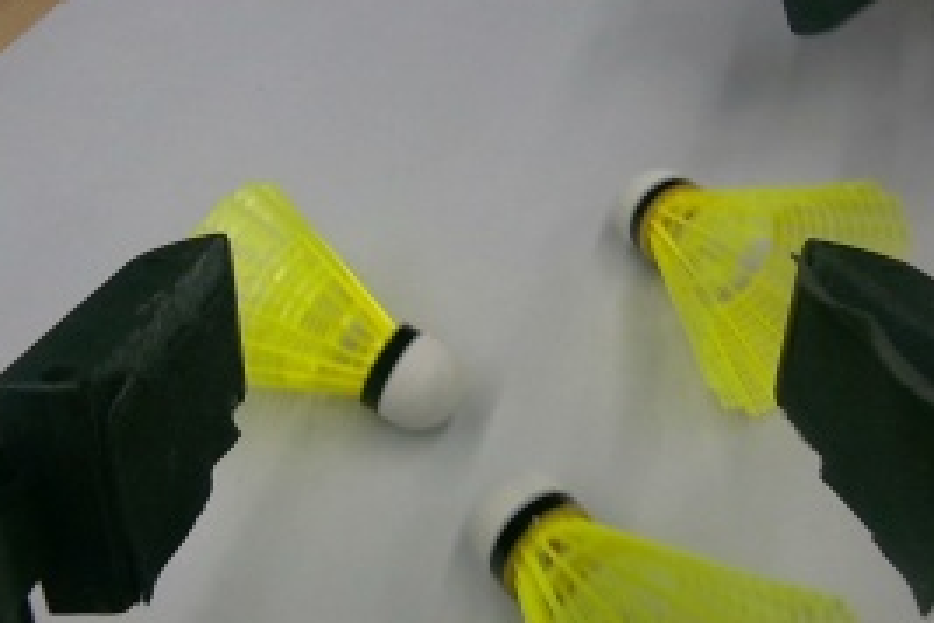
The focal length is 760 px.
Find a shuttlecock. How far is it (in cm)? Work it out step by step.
Location: (323, 341)
Endpoints: (259, 387), (358, 283)
Size in pixels = √((358 − 259)² + (387 − 283)²) = 144 px
Real size ≈ 4.0 cm
Depth = focal length × real size ÷ size in pixels = 760 × 4.0 ÷ 144 = 21.1 cm
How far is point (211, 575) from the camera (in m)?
0.203
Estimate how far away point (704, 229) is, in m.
0.208
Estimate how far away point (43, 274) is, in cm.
28.6
